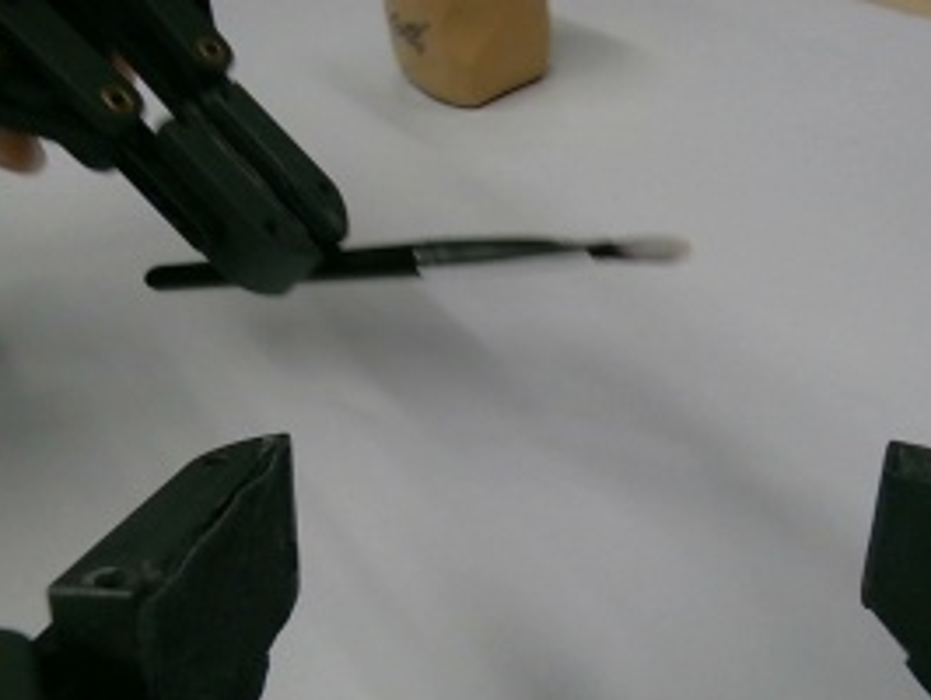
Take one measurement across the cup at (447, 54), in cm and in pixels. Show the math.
Real size ≈ 7.5 cm
Edge pixels: (393, 54), (547, 54)
Size in the image = 547 - 393 = 154 px
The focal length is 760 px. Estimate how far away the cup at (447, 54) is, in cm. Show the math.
Distance = focal length · real size / size in the image = 760 · 7.5 / 154 = 37.0 cm
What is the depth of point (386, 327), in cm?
26.9
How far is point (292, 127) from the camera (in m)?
0.376
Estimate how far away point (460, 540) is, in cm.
20.8
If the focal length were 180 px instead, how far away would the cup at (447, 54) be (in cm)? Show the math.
Distance = focal length · real size / size in the image = 180 · 7.5 / 154 = 8.8 cm
